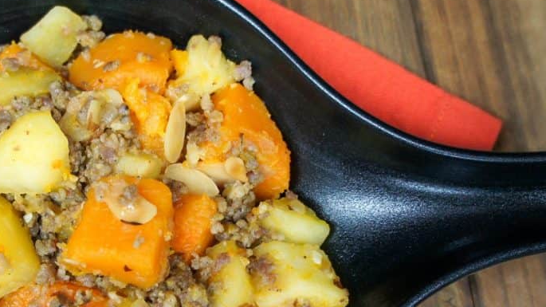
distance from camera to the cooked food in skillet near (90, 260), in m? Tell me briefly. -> About 0.276 m.
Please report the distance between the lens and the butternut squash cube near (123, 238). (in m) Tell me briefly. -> It's about 0.274 m away.
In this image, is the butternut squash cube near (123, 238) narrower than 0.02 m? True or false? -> False
